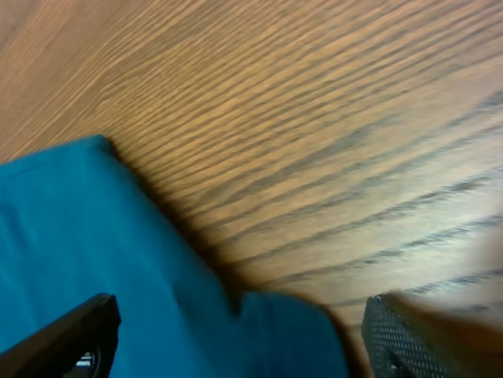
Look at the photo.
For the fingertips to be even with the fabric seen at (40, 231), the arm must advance 0.132 m.
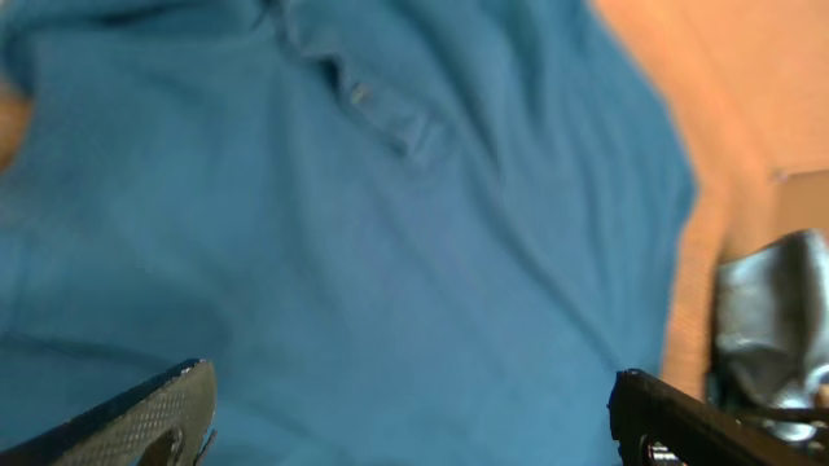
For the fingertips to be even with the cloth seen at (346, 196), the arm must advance 0.159 m.
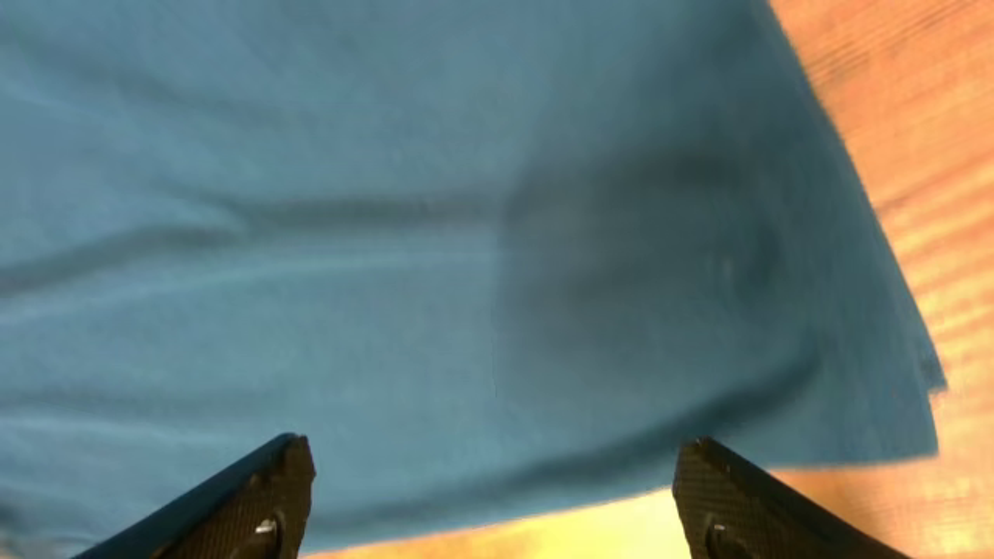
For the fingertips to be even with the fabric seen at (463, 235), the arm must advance 0.108 m.
